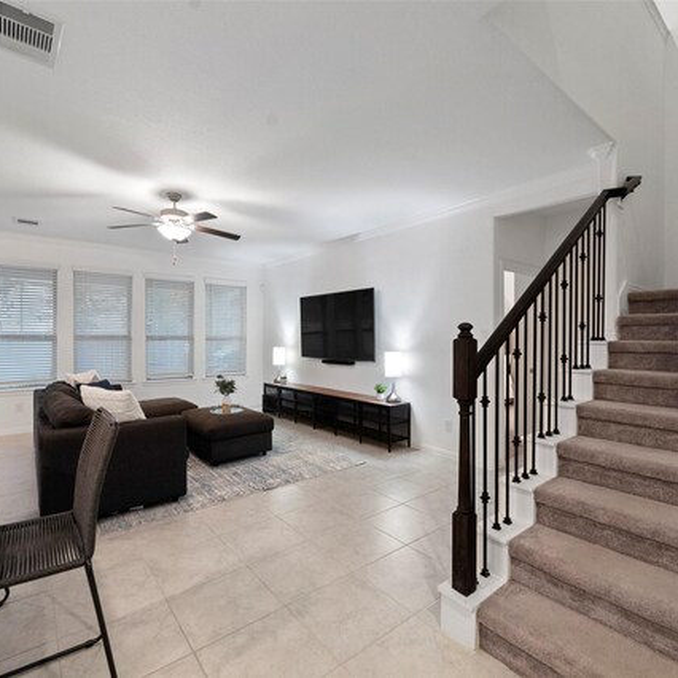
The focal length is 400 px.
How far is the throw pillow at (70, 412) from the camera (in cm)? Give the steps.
Edges: (43, 411), (92, 411)
Physical size ~ 36.3 cm
Size in the image = 92 - 43 = 49 px
Depth = focal length * physical size / size in the image = 400 * 36.3 / 49 = 296.3 cm
